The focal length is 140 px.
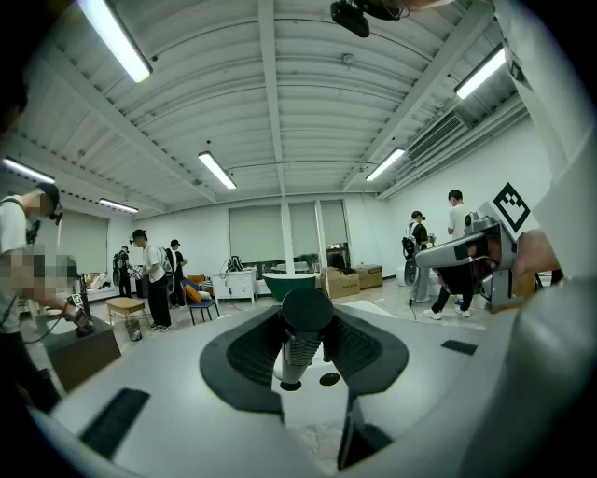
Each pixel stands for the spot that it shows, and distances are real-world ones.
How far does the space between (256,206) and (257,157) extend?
1.69 m

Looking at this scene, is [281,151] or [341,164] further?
[341,164]

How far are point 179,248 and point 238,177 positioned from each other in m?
2.72

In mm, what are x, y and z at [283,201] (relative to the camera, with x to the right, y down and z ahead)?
(-463, -993, 3759)

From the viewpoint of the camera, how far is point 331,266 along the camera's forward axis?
3.74 m

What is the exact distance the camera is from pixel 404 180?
268.7cm

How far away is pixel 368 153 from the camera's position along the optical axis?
7.234 ft

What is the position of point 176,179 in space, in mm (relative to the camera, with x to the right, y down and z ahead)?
(-2564, -1204, 2258)

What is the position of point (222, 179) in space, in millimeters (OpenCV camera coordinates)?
(-1369, -1022, 2206)

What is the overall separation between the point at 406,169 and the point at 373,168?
0.81 meters

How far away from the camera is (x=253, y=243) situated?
144.87 inches

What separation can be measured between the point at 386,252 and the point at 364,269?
1255 millimetres

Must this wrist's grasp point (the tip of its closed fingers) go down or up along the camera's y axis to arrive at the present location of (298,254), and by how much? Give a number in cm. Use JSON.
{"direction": "down", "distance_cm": 40.0}

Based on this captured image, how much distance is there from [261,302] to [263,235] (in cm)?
169.4

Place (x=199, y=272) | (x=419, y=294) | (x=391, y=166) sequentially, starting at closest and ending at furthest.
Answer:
(x=419, y=294)
(x=391, y=166)
(x=199, y=272)

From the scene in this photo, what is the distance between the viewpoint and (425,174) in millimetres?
2331

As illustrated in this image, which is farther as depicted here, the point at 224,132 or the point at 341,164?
the point at 341,164

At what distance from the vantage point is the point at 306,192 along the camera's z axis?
3.56 m

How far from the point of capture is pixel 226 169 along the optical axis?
2199 mm

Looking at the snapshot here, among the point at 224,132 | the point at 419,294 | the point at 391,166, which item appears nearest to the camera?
the point at 224,132

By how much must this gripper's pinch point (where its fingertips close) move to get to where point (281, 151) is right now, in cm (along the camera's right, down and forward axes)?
(-29.8, -137.9, 186.0)

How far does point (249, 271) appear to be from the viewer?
304.0 cm

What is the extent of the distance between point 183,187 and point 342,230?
4.20 metres

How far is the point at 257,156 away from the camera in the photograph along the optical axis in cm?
221.0

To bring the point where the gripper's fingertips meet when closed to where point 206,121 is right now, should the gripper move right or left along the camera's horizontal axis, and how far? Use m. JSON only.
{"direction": "left", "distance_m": 1.182}

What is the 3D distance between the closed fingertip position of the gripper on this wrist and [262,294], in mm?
3730

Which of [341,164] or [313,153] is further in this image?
[341,164]
